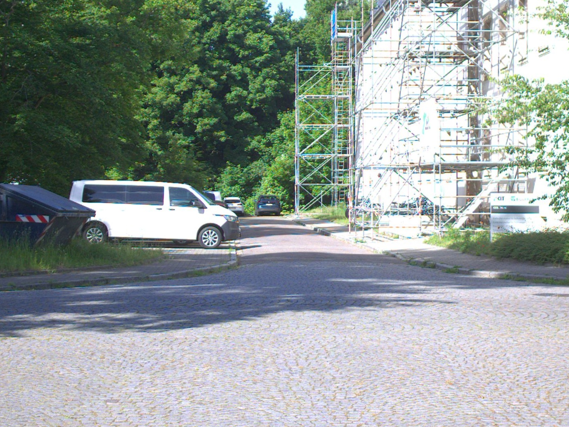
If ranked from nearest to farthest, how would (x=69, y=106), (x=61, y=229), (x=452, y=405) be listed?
1. (x=452, y=405)
2. (x=61, y=229)
3. (x=69, y=106)

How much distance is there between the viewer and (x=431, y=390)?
1101cm

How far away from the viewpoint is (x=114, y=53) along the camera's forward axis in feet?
192

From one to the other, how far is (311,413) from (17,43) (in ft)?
180

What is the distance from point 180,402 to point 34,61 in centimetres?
4751

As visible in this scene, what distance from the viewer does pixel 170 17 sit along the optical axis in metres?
71.5

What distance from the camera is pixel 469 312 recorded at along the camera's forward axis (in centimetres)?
1818

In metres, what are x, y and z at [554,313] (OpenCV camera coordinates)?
(3.51, 1.30, 18.23)

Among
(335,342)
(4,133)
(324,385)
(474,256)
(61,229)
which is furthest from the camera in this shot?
(4,133)

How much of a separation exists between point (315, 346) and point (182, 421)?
15.4ft

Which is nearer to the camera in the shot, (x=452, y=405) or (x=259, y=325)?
(x=452, y=405)

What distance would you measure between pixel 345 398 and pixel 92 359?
3.32 metres

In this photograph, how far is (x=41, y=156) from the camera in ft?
190

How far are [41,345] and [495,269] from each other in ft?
57.7

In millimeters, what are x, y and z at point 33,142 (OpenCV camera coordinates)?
(-10599, -2980, 59497)

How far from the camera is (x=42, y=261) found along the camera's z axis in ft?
89.4

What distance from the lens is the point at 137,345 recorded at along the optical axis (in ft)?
46.9

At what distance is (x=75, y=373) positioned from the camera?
12080 millimetres

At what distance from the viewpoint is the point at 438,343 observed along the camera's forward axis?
1458 centimetres

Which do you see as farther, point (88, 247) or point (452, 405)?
point (88, 247)

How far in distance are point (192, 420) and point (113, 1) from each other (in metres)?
58.7

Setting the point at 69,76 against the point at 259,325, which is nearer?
the point at 259,325

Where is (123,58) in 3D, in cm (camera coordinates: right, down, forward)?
(-675, -645, 5895)
